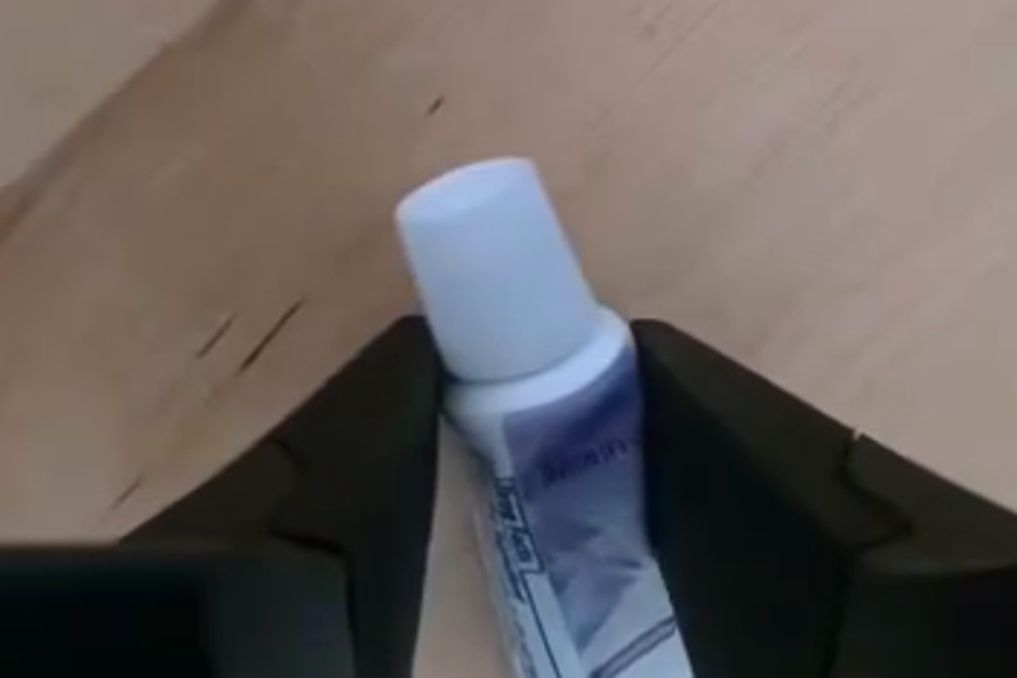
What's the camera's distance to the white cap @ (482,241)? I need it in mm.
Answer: Around 93 mm
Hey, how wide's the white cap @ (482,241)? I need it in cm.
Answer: Around 1.6 cm
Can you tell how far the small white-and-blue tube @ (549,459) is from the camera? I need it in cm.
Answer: Around 9.4 cm
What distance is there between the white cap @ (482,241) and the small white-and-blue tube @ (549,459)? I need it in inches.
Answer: Around 0.9 in
